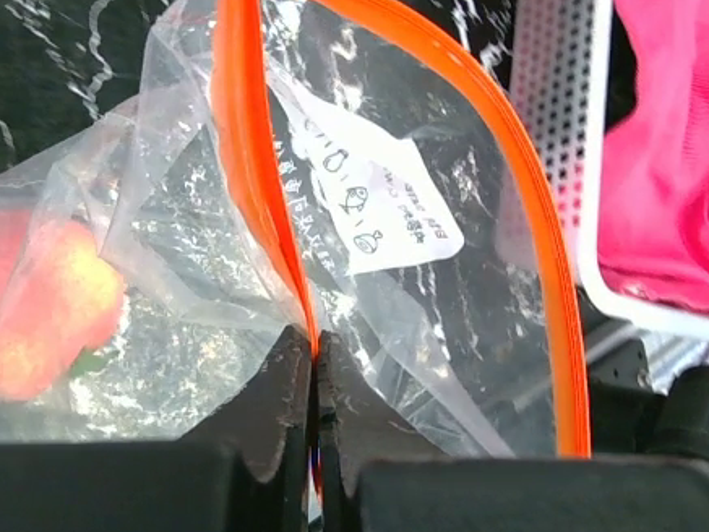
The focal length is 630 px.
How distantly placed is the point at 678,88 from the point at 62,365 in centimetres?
40.6

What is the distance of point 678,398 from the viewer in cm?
44.4

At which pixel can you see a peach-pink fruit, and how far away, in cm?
[17, 300], 28.0 cm

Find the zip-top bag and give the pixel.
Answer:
[390, 218]

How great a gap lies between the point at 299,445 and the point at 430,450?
0.70 inches

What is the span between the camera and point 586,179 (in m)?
0.367

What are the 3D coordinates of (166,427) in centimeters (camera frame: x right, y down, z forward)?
(-9.8, 8.4, 32.3)

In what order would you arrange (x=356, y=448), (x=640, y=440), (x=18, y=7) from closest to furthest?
(x=356, y=448), (x=18, y=7), (x=640, y=440)

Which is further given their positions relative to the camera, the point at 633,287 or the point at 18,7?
the point at 633,287

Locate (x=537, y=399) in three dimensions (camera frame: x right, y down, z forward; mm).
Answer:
(138, 101, 483)

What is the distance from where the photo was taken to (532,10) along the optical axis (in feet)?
1.507

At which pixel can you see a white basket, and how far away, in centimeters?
[560,64], 41.3 centimeters

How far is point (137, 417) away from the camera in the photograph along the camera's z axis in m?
0.315

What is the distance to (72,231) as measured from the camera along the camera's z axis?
11.66 inches

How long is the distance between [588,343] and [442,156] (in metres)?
0.206

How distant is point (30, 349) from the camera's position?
0.283 m

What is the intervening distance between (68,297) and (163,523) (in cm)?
29.2

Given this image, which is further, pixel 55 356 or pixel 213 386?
pixel 213 386

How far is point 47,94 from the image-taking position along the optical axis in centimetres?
29.0

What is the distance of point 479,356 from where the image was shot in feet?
1.501
